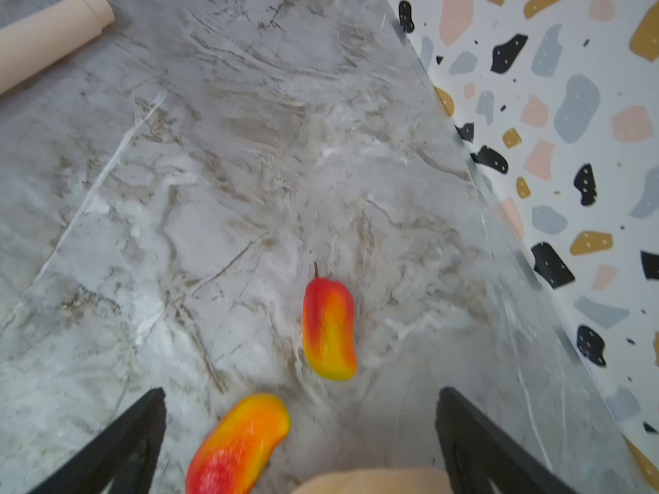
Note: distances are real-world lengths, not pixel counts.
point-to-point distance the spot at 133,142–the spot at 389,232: 27.7 centimeters
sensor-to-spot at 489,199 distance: 40.2 centimeters
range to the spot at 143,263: 22.6 centimeters
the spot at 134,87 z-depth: 26.3 centimeters
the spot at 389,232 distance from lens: 32.2 centimeters
